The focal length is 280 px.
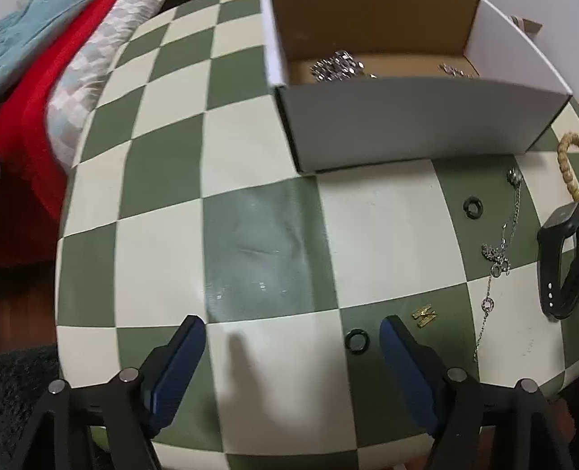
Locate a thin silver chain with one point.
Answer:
(497, 262)

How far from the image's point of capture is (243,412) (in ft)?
0.422

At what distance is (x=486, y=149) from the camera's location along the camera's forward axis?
5.67 inches

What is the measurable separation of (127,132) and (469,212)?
0.281 meters

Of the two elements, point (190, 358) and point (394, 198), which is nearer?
point (190, 358)

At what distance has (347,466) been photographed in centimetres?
10.9

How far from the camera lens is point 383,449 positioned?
0.110m

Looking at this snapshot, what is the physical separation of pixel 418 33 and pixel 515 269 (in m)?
0.198

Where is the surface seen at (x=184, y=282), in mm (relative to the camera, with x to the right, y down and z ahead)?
(-64, 29, 158)

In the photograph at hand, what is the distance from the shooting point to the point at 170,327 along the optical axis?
0.495ft

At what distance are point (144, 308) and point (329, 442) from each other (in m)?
0.139

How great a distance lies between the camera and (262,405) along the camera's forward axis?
0.423 feet

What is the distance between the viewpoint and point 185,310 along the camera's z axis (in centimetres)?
15.3

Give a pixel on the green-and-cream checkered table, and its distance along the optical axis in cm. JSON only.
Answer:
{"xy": [164, 191], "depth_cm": 18.2}

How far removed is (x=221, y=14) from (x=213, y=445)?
430mm

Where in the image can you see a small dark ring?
(357, 341)

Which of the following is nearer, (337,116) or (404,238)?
(337,116)

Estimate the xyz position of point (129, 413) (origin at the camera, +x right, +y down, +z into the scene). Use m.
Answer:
(-0.042, 0.046, 0.052)

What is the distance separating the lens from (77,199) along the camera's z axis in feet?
0.656

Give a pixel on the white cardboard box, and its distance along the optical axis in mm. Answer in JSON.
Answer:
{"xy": [415, 123], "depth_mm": 124}

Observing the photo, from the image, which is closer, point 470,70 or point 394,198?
point 394,198
